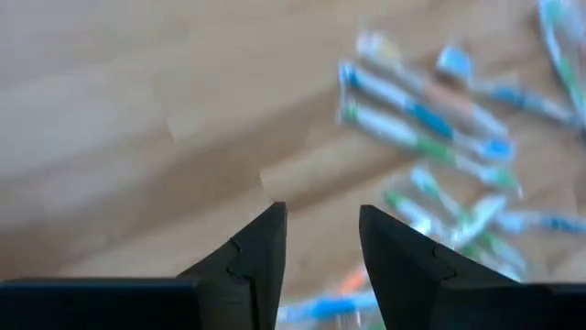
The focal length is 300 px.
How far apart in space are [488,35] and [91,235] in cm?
37.8

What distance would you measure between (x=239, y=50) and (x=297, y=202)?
12.3 centimetres

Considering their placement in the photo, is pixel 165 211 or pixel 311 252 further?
pixel 311 252

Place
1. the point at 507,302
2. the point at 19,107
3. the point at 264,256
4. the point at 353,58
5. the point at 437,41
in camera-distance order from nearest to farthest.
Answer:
the point at 507,302 → the point at 264,256 → the point at 19,107 → the point at 353,58 → the point at 437,41

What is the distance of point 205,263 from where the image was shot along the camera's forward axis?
63 millimetres

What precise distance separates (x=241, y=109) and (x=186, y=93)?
4.0 centimetres

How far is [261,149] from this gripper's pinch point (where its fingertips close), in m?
0.127

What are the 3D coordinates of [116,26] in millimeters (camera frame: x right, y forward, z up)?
(-118, 194, 93)

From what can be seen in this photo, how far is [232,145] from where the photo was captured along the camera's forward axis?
221 mm

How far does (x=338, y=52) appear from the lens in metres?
0.240

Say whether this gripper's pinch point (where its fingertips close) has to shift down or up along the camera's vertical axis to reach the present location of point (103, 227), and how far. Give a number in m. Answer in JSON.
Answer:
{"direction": "down", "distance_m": 0.022}

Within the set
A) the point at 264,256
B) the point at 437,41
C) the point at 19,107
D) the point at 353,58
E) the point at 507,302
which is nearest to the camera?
the point at 507,302

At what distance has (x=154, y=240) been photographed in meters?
0.210

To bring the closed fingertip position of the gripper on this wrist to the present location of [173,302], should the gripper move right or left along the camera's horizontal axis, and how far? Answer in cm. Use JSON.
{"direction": "left", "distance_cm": 2.4}

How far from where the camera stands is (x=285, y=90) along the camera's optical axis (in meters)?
0.230

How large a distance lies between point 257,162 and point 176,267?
9.7 cm

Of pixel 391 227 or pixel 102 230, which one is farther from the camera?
pixel 102 230

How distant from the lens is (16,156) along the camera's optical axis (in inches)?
7.20

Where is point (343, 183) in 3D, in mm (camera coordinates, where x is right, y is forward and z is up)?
(41, 249, -14)

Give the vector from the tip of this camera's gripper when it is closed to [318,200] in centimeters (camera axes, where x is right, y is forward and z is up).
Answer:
(0.9, 13.4, -0.8)

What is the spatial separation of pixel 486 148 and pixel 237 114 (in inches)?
9.60

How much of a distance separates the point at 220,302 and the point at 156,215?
19.1 cm

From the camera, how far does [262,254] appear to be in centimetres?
6.7

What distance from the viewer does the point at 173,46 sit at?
20.5 cm

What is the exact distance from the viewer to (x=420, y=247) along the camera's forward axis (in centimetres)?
7.0

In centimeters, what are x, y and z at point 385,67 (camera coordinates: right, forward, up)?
(7.8, 25.3, 8.6)
